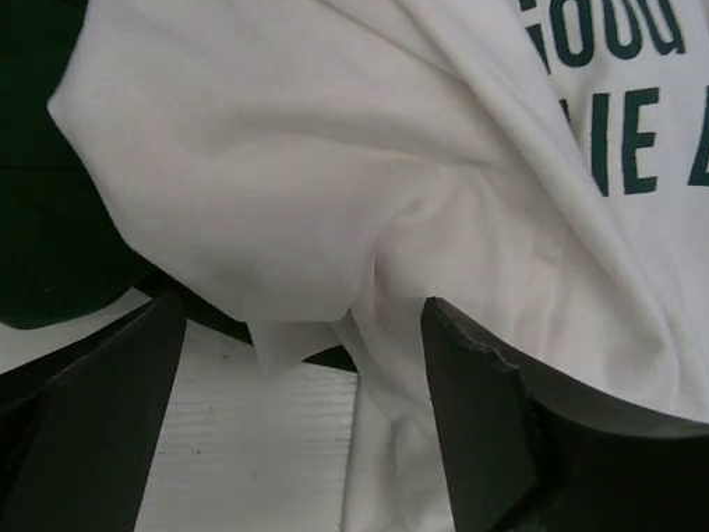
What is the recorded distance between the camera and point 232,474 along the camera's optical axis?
0.210m

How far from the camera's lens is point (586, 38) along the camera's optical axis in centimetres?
15.1

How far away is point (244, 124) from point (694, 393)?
151 mm

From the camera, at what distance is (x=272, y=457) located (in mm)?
212

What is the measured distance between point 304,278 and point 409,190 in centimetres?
3.8

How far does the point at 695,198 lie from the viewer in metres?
0.162

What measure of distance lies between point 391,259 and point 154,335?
2.57 inches

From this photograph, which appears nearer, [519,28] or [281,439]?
[519,28]

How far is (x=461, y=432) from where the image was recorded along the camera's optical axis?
117mm

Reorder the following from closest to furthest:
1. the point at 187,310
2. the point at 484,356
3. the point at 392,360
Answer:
the point at 484,356 → the point at 392,360 → the point at 187,310

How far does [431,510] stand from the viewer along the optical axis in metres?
0.191

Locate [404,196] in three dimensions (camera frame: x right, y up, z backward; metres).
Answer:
(0.013, 0.019, -0.151)

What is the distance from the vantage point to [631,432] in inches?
2.48

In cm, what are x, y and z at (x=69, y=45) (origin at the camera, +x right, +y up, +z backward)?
(-9.5, 7.3, -17.3)

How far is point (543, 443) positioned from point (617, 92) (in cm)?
11.4

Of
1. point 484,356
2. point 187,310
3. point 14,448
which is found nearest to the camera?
point 14,448

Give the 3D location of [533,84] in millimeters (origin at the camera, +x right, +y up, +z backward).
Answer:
(47, 48, -145)

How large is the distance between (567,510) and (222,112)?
11.7 centimetres

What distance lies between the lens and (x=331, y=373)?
8.44 inches

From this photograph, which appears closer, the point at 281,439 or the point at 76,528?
the point at 76,528

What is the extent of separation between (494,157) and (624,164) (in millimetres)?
37

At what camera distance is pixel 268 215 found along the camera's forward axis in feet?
0.467

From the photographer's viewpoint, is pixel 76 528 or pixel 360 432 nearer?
pixel 76 528
